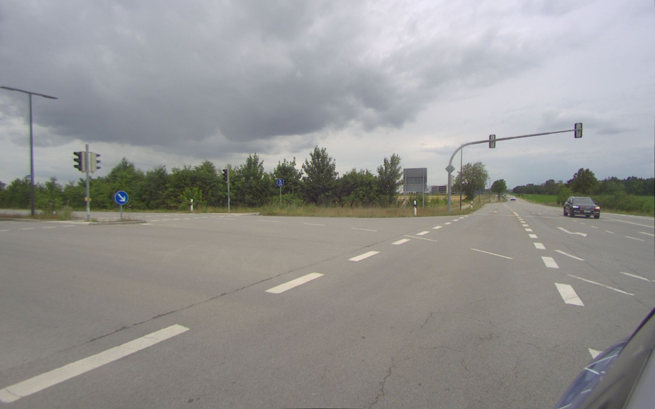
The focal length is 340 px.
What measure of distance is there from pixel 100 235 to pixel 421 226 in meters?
12.5

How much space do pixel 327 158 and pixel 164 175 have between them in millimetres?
16514

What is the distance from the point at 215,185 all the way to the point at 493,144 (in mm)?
23991

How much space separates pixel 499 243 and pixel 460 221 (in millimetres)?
8721

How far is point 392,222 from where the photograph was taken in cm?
1746

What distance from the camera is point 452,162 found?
92.0ft

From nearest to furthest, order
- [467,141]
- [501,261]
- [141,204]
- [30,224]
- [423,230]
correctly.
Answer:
[501,261] < [423,230] < [30,224] < [467,141] < [141,204]

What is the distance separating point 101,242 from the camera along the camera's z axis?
9.20 metres

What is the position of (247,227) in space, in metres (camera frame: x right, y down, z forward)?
(-3.06, 1.06, 13.64)

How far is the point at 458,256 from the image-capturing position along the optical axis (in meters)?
8.01

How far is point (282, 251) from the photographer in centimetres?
829

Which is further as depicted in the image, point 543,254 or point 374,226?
point 374,226

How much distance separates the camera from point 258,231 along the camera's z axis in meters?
12.2

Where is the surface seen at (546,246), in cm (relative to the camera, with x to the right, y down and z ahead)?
(662, 130, 1005)

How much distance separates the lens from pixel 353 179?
3689 centimetres

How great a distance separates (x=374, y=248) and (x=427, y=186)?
2199 cm

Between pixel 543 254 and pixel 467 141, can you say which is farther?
pixel 467 141

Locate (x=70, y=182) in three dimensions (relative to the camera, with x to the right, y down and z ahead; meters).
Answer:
(-29.51, -2.05, 39.48)

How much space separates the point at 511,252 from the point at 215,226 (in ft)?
35.1

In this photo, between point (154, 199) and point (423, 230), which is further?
point (154, 199)

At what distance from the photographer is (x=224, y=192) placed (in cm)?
3048

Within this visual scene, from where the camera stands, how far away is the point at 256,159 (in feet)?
111

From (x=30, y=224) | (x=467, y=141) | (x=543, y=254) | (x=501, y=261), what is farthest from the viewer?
(x=467, y=141)
